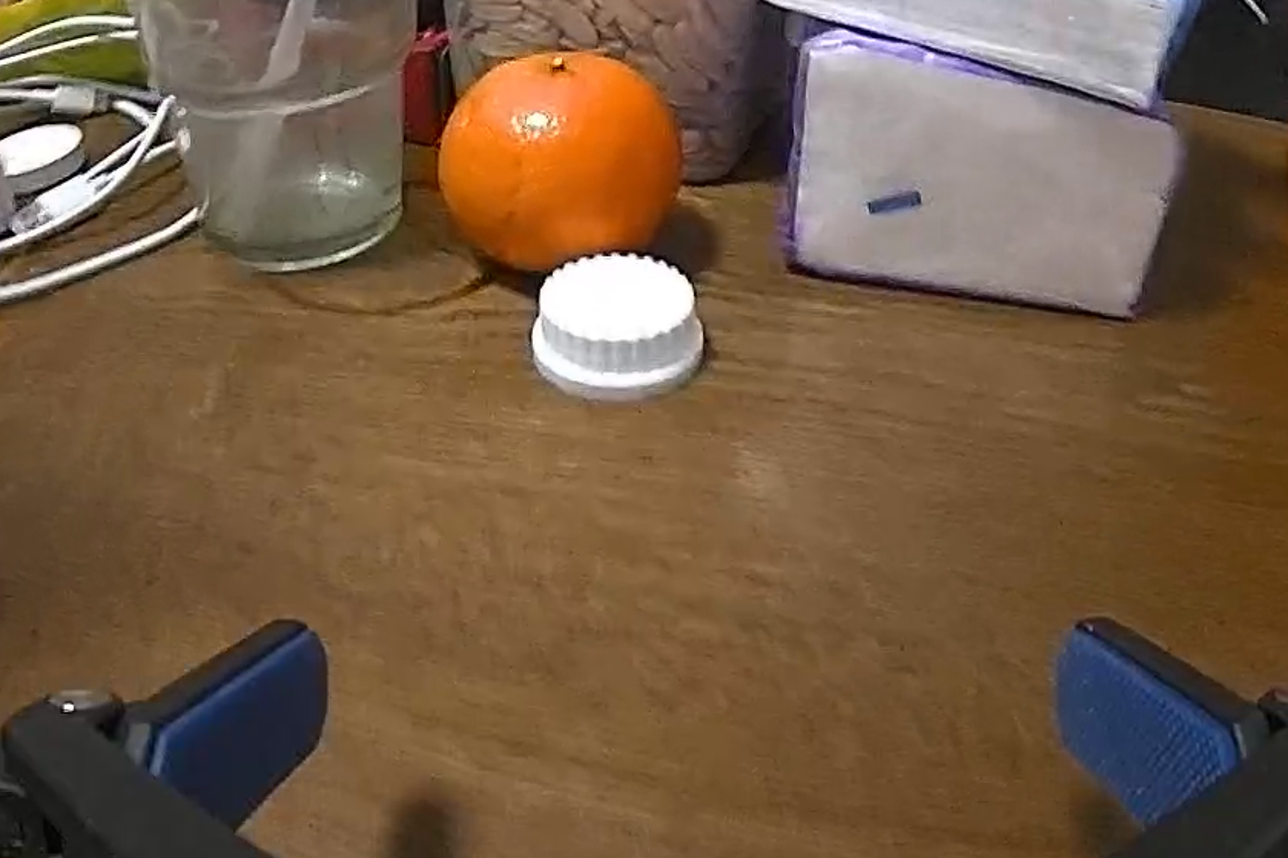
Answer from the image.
Is the white cap located at [617, 324] wider than what fits between fingers that open to 0.079m? Write 1 for yes and 0 for no.
=> 0
Vertically in the frame, which direction is the orange located at [559, 158] from the white cap located at [617, 324]: down or up?
=> up
